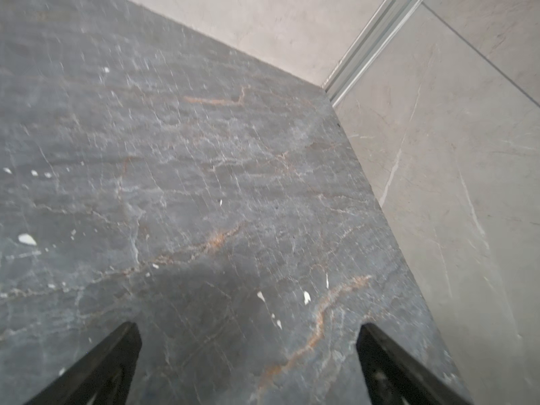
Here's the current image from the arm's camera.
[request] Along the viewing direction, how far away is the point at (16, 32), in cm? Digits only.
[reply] 19.0
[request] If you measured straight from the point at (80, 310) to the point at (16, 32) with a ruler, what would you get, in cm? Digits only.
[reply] 24.7
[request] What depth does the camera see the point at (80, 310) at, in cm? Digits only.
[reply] 12.5
